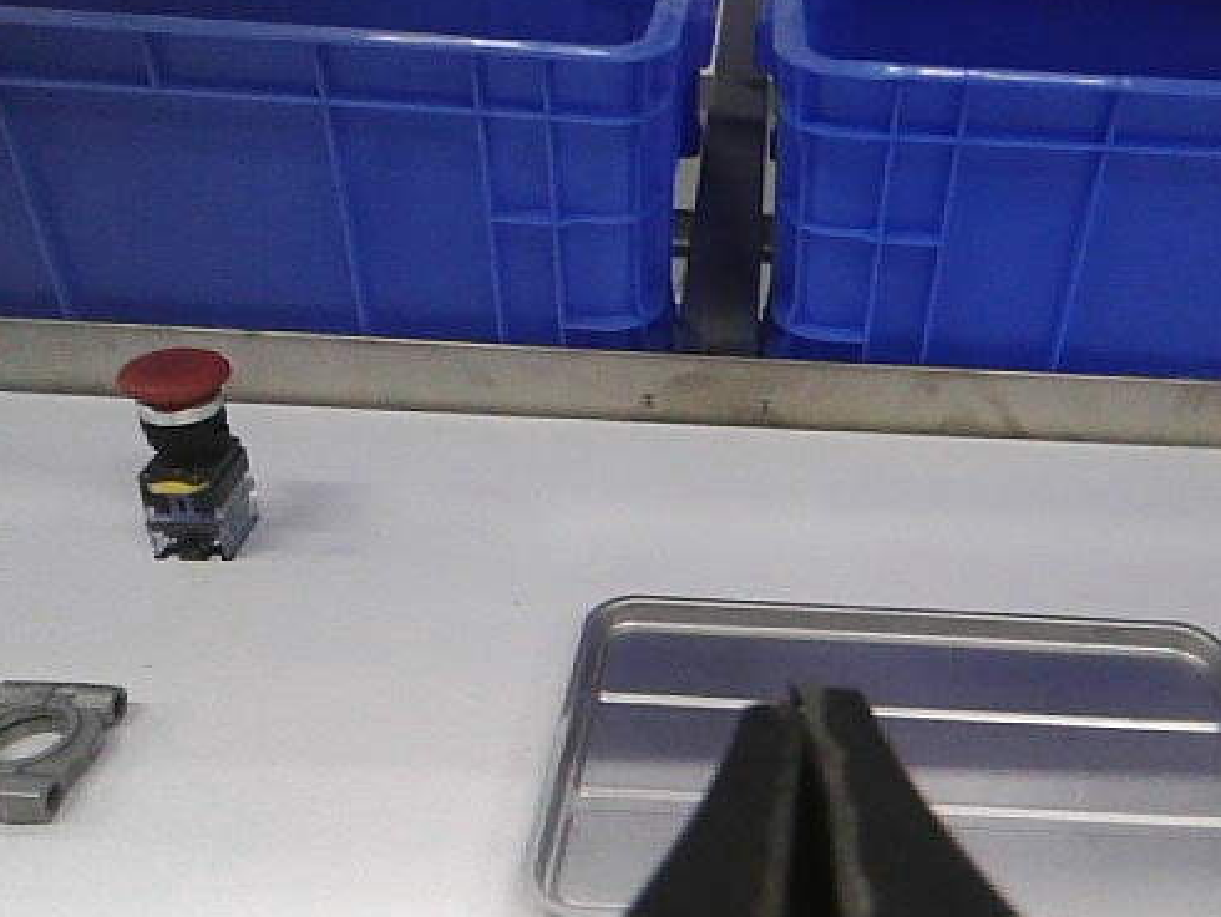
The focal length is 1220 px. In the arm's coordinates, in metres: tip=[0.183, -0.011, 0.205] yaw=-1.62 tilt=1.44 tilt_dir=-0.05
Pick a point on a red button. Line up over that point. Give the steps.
Red button: at (190, 452)
Spot straight below the gripper: below the image
Offset right in the image ≈ -0.225 m
Offset up in the image ≈ 0.318 m
Image right, in the arm's axes = (cos(yaw), sin(yaw)) = (cos(-1.62), sin(-1.62)) = (-0.049, -0.999)
Image up, in the arm's axes = (-sin(yaw), cos(yaw)) = (0.999, -0.049)
Move = offset right · image right + offset up · image up = -0.225 · (-0.049, -0.999) + 0.318 · (0.999, -0.049) = (0.329, 0.209) m
New position = tip + move = (0.183, -0.011) + (0.329, 0.209) = (0.512, 0.198) m
Distance to move = √(0.329² + 0.209²) = 0.390 m
Lined up before moving (within 0.02 m)? 0.390 ≥ 0.02, so no
